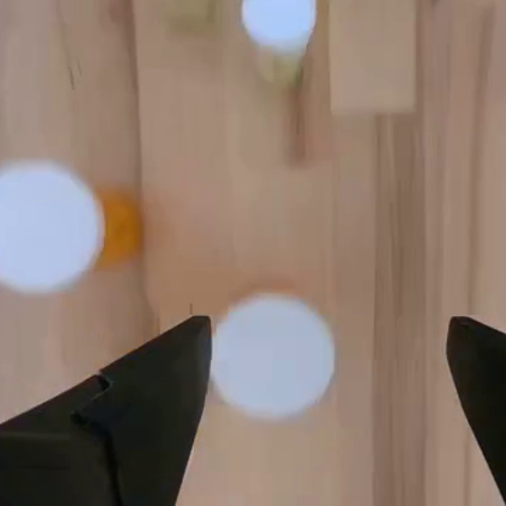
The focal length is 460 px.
> Tool tip moves 10 cm along its heading. Still short of the white cap at (34, 218) afterwards?
no
> For the next grasp on the white cap at (34, 218), shift left or shift right?
left
